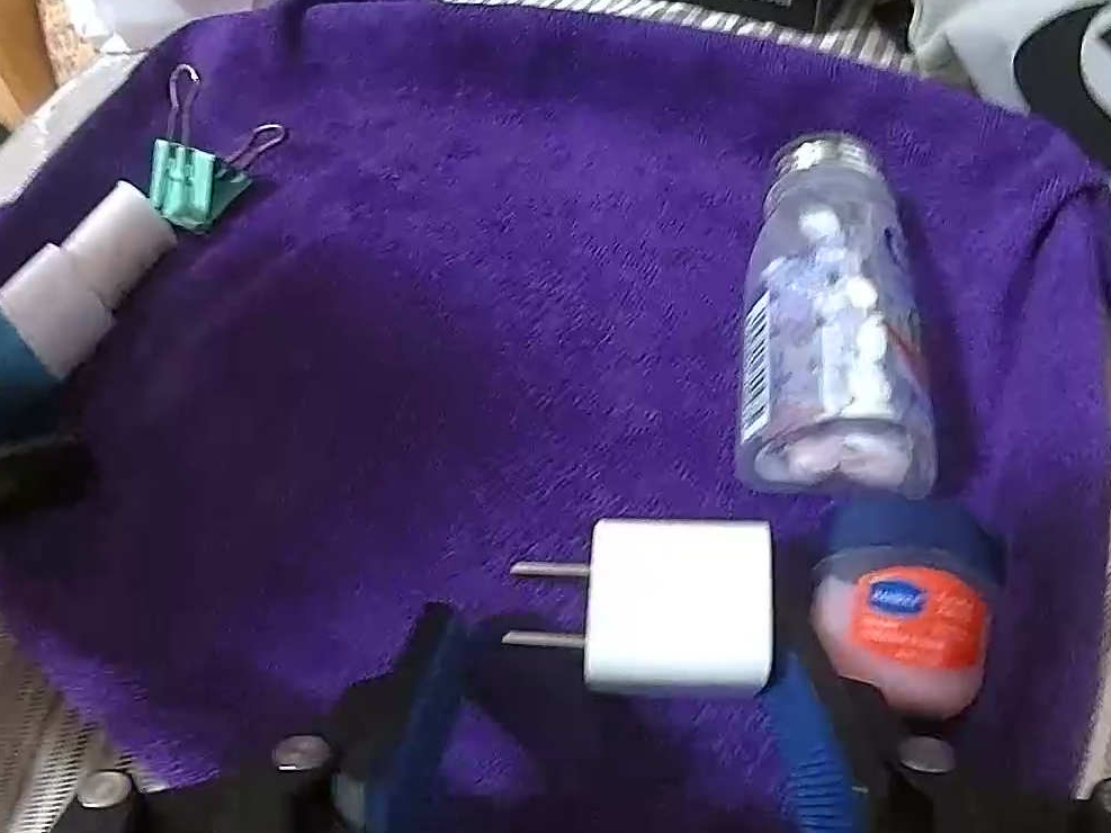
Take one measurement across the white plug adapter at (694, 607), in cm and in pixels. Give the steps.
Real size ≈ 2.9 cm
Edges: (587, 606), (775, 609)
Apparent size = √((775 - 587)² + (609 - 606)²) = 188 px
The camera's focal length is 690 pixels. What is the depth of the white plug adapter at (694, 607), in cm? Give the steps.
Distance = focal length × real size / apparent size = 690 × 2.9 / 188 = 10.6 cm
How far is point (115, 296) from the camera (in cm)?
16.1
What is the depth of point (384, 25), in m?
0.188
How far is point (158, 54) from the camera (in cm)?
20.3
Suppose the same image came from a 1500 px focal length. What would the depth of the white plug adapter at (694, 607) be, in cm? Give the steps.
Distance = focal length × real size / apparent size = 1500 × 2.9 / 188 = 23.1 cm
